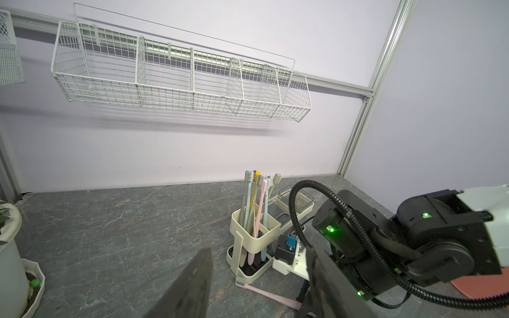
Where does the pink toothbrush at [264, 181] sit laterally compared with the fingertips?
1.4 centimeters right.
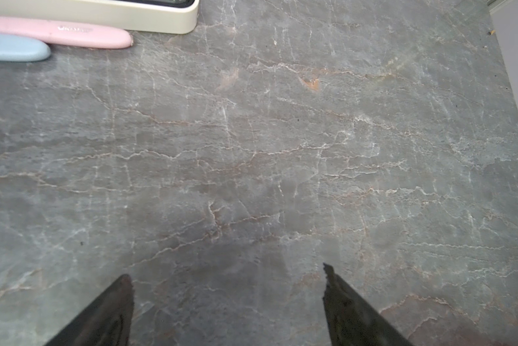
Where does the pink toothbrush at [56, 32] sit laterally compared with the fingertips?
10.9 centimeters left.
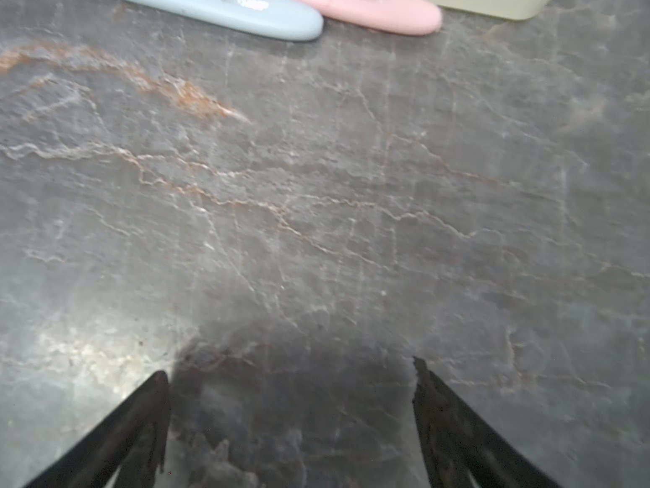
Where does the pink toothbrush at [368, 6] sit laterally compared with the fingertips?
3.0 centimeters right.
